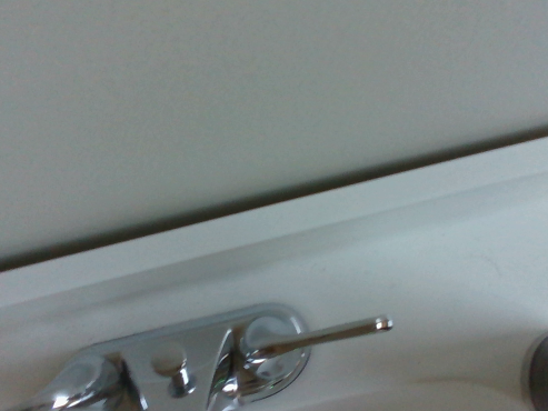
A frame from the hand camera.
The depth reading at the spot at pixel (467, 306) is 0.395 meters.
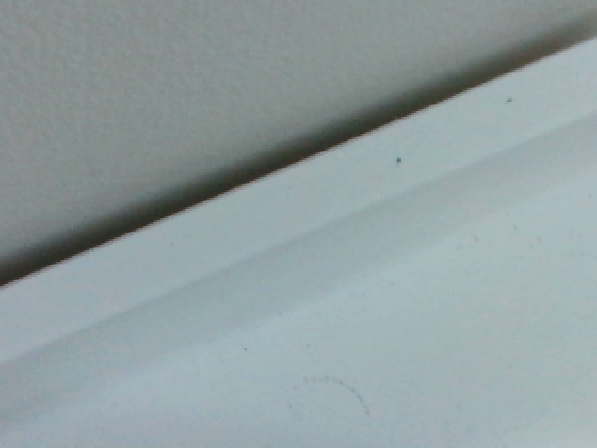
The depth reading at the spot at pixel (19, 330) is 0.302 meters.
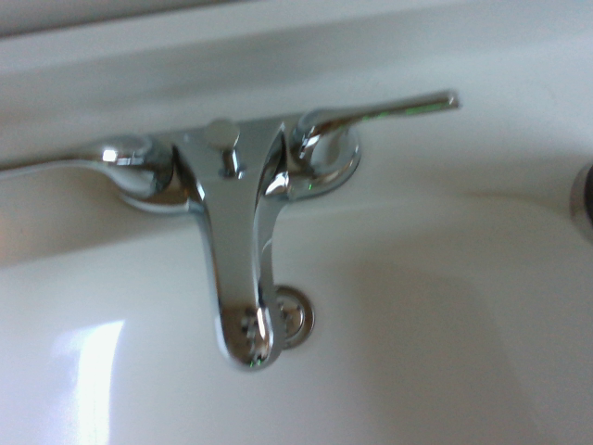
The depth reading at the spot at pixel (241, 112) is 0.324 meters.
